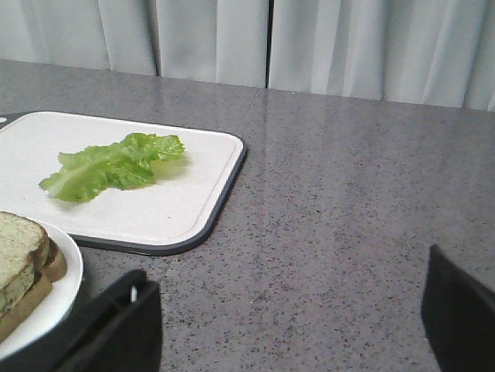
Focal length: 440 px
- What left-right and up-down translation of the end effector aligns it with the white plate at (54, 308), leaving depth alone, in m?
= 0.168 to the left; 0.130 down
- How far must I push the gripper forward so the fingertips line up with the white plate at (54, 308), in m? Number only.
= 0.167
